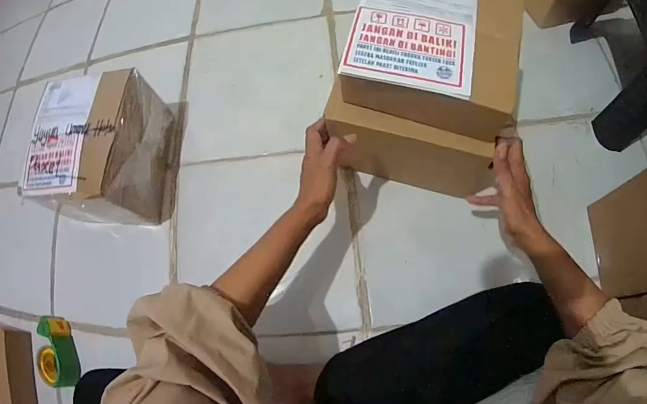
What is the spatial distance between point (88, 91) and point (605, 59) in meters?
1.04

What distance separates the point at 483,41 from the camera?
0.39 meters

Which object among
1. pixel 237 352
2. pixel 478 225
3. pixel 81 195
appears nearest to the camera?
pixel 237 352

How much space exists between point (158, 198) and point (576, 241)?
0.74 meters

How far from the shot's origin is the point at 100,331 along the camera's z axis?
605 mm

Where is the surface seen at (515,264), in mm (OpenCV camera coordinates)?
(317, 114, 571)

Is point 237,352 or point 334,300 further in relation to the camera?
point 334,300

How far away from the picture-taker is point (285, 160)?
25.15 inches

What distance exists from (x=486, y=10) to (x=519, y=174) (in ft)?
0.69

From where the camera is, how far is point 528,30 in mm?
658

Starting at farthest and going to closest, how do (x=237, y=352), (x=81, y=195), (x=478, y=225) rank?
1. (x=478, y=225)
2. (x=81, y=195)
3. (x=237, y=352)

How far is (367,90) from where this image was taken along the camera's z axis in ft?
1.43

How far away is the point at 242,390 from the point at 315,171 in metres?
0.26

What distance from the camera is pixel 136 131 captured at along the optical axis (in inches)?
21.70

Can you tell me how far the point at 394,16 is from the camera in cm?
40.1

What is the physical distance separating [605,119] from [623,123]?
39mm

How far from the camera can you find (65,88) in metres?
0.54

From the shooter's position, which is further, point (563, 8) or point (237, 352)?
point (563, 8)

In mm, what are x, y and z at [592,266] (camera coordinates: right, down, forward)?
(467, 134, 540)

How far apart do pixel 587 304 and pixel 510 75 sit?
0.876 feet

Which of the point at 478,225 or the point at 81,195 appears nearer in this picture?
the point at 81,195

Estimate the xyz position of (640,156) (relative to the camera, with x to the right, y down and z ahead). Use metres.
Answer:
(0.599, -0.058, 0.530)

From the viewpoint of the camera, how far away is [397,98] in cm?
42.8
